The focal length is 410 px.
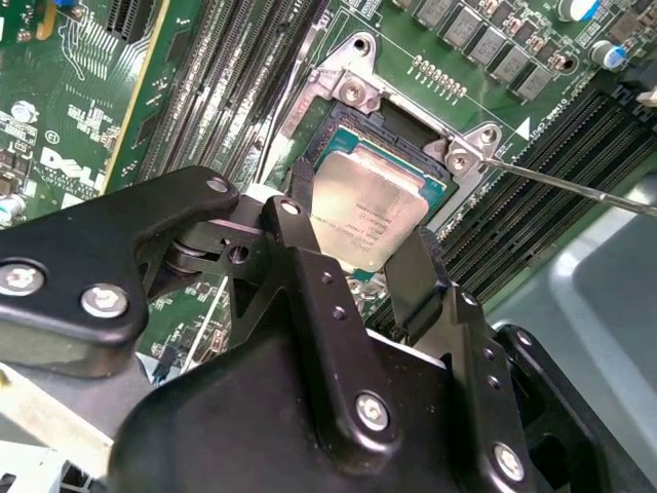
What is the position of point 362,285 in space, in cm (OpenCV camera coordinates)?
(1.6, 1.8, 18.4)

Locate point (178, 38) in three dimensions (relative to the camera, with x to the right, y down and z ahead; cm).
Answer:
(-4.3, -6.0, 11.7)

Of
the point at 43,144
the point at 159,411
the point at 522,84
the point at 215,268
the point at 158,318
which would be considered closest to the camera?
the point at 159,411

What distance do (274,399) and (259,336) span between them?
14 mm

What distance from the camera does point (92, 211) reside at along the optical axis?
0.076 m

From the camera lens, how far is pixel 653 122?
0.131 metres

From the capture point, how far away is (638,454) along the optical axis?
0.120m

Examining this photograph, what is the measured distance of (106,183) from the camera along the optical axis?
12.7 centimetres

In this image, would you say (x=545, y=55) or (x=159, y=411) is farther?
(x=545, y=55)

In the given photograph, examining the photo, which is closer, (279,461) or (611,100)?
(279,461)

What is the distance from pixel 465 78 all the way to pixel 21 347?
0.460 feet

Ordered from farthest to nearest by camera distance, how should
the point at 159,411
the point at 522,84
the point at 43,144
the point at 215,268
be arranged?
the point at 43,144
the point at 522,84
the point at 215,268
the point at 159,411

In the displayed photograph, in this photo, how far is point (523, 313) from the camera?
0.180 meters

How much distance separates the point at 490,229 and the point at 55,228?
0.152m

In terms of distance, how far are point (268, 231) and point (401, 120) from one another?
2.82 inches

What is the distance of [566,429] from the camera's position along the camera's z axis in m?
0.091

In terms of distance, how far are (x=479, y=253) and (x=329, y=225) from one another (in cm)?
7.0

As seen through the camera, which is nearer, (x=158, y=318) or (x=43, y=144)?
(x=43, y=144)

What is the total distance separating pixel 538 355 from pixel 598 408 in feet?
0.161

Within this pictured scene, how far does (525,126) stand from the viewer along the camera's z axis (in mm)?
146

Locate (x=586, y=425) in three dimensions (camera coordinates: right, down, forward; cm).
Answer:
(5.8, 4.0, 8.9)

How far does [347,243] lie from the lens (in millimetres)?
155

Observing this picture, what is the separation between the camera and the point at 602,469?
0.263ft
